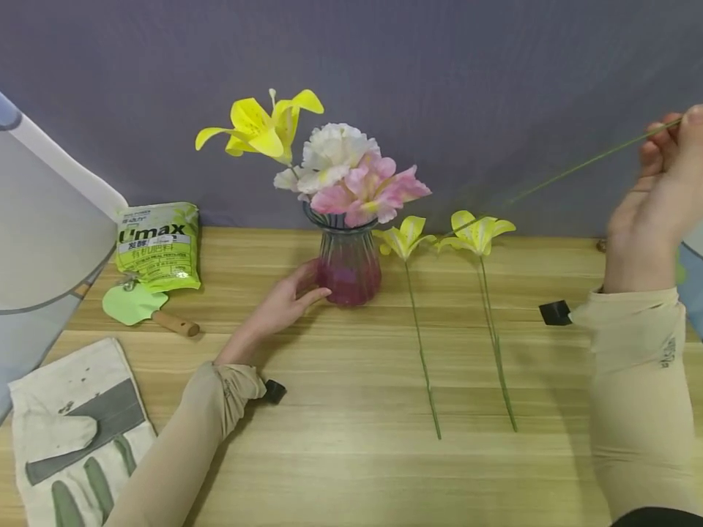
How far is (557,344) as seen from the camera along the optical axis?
1.610 feet

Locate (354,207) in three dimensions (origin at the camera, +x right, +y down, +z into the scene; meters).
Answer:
(0.003, -0.064, 0.342)

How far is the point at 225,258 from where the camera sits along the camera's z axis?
24.07 inches

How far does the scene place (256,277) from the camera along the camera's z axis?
0.586 meters

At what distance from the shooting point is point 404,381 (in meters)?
0.467

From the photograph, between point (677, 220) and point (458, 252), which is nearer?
point (677, 220)

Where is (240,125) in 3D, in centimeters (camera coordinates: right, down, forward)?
(-11.6, -16.0, 35.5)

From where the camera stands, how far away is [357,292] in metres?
0.509

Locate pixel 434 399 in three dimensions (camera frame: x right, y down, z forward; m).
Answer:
(0.117, 0.211, 0.455)

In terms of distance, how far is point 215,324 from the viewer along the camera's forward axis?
1.764 ft

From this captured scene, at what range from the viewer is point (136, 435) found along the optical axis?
0.435 metres

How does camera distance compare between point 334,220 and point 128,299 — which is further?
point 128,299

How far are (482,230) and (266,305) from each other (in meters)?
0.375

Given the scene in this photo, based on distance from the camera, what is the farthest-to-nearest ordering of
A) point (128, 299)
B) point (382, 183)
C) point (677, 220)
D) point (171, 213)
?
point (171, 213) → point (128, 299) → point (382, 183) → point (677, 220)

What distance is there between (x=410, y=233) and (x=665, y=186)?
33.3 cm

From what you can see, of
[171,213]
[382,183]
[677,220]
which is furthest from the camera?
[171,213]

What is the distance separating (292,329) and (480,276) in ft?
1.109

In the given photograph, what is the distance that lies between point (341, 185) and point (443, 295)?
1.000 feet

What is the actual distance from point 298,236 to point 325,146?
11.88 inches

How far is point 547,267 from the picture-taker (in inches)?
22.12

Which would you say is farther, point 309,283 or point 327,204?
point 309,283

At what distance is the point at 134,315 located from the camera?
1.770 feet

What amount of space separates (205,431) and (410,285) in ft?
1.198
